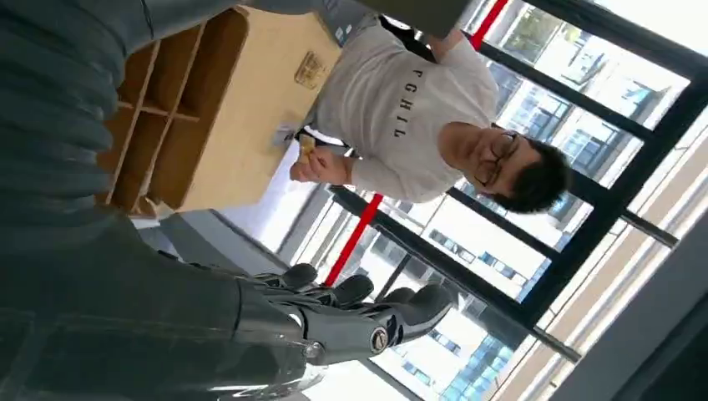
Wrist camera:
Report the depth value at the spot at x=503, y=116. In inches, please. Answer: about 134.9in
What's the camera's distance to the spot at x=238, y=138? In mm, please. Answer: about 622mm
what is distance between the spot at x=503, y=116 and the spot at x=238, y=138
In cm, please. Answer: about 331.3cm
